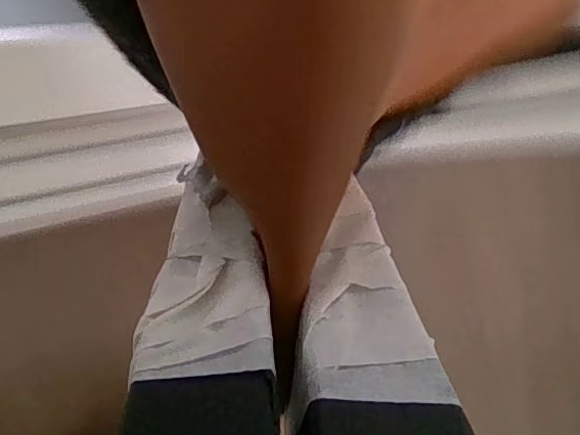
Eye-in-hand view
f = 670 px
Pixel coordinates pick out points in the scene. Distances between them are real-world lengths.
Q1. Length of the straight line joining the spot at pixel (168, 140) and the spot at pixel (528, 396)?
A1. Going straight from the spot at pixel (168, 140) to the spot at pixel (528, 396) covers 0.976 m.

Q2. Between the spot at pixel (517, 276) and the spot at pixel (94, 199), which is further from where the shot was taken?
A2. Between the spot at pixel (94, 199) and the spot at pixel (517, 276), the object deeper in the scene is the spot at pixel (517, 276).

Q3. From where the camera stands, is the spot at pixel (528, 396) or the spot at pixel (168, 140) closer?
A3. Comparing the spot at pixel (528, 396) with the spot at pixel (168, 140), the nearer to the camera is the spot at pixel (168, 140).

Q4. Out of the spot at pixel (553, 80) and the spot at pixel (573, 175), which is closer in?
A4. Weighing the spot at pixel (553, 80) against the spot at pixel (573, 175) for camera distance, the nearer is the spot at pixel (553, 80).

